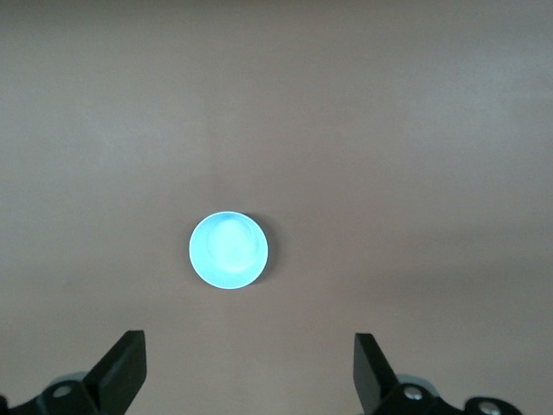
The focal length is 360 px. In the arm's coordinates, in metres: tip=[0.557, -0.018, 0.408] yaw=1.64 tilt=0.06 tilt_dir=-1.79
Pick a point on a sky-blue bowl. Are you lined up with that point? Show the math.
Sky-blue bowl: at (228, 249)
Spot straight below the gripper: (282, 224)
Error right in the picture ≈ -0.088 m
Error up in the picture ≈ -0.041 m
Picture right, in the arm's axes = (cos(yaw), sin(yaw)) = (cos(1.64), sin(1.64)) = (-0.069, 0.998)
Picture up, in the arm's axes = (-sin(yaw), cos(yaw)) = (-0.998, -0.069)
Move = error right · picture right + error up · picture up = -0.088 · (-0.069, 0.998) + (-0.041) · (-0.998, -0.069) = (0.047, -0.085) m
Goal = tip + move = (0.557, -0.018) + (0.047, -0.085) = (0.604, -0.103) m
Length of the move = √(0.047² + (-0.085)²) = 0.097 m
Lined up (within 0.02 m)? 0.097 ≥ 0.02, so no
